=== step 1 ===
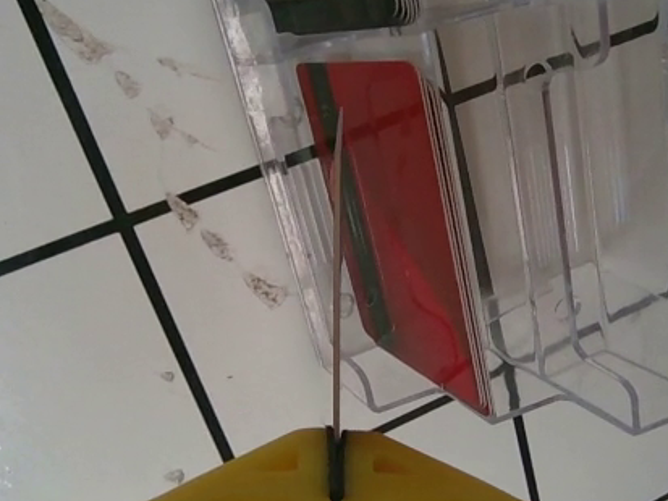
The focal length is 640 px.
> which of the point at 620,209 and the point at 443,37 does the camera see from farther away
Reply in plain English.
Farther: the point at 620,209
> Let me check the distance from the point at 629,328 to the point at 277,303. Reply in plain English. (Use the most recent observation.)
That's roughly 5.4 inches.
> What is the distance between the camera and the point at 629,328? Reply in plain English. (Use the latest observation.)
9.5 inches or so.
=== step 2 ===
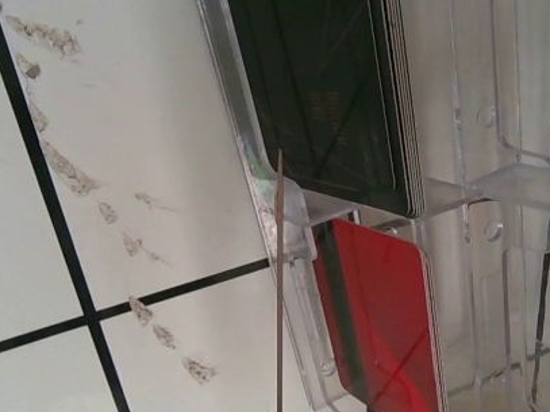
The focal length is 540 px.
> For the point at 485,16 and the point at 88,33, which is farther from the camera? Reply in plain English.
The point at 485,16 is further away.
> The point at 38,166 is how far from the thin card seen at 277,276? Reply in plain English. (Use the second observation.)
Around 3.5 inches, point to point.
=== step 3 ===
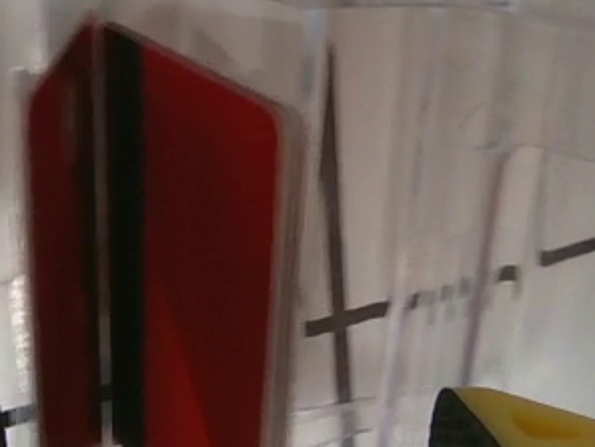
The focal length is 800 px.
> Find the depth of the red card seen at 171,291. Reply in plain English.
The red card seen at 171,291 sits about 4.8 inches away.
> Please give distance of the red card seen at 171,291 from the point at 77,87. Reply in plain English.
It's about 1.4 inches.
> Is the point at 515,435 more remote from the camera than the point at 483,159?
No
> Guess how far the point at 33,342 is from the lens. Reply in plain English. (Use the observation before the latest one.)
Depth: 6.6 inches.
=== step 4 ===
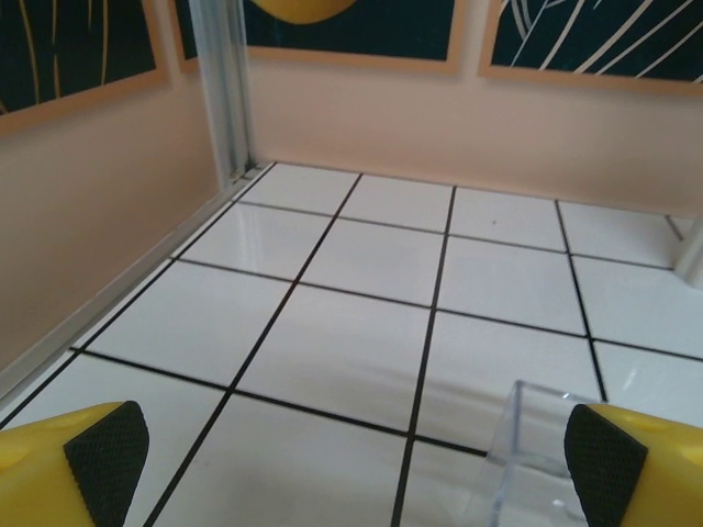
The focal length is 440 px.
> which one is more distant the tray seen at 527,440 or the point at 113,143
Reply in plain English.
That's the point at 113,143.
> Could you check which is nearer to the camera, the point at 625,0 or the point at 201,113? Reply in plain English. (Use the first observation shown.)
The point at 201,113, I think.
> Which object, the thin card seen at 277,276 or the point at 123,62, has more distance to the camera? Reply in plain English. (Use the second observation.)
Farther: the thin card seen at 277,276
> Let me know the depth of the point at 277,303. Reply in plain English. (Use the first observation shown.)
It's 7.6 inches away.
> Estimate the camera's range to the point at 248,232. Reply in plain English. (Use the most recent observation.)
It's 14.6 inches away.
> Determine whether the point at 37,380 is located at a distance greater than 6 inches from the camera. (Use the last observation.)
Yes
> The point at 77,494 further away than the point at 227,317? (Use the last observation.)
No
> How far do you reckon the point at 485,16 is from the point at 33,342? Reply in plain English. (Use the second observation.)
Roughly 7.6 inches.
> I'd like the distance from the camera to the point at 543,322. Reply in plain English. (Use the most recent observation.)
It's about 11.2 inches away.
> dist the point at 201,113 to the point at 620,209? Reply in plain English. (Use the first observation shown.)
It comes to 5.8 inches.
